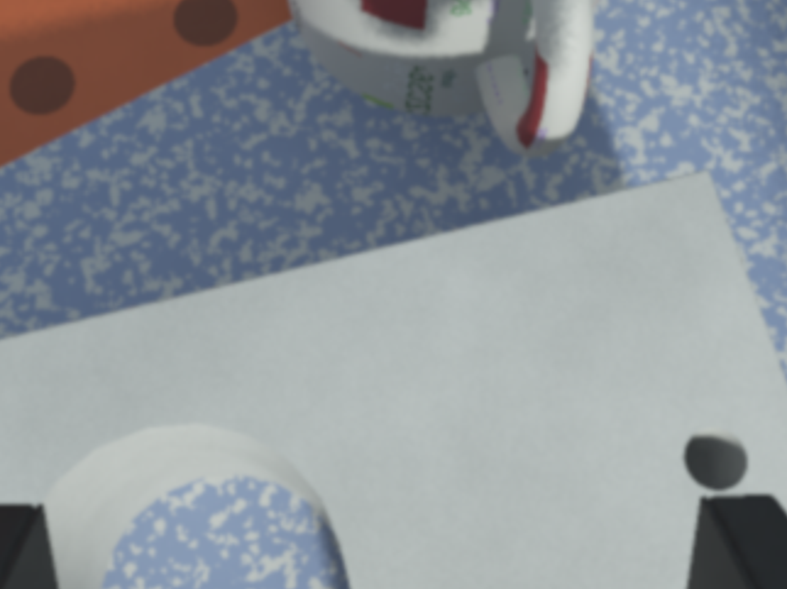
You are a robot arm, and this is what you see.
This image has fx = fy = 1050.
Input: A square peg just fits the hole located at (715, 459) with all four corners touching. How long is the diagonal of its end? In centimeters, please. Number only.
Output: 1
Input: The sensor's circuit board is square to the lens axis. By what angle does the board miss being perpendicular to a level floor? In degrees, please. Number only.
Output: 72
